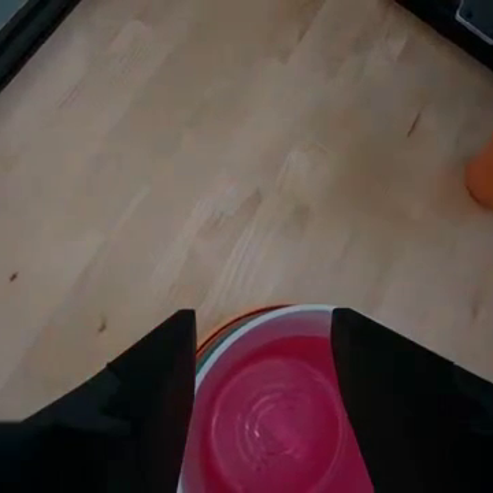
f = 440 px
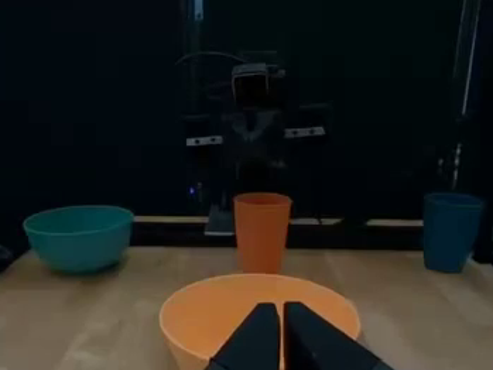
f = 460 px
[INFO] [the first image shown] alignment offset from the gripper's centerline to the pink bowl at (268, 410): Right by 1.9 centimeters, down by 13.3 centimeters
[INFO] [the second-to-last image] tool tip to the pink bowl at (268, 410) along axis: 13.0 centimeters
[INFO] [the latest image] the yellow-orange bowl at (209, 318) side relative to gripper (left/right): Left
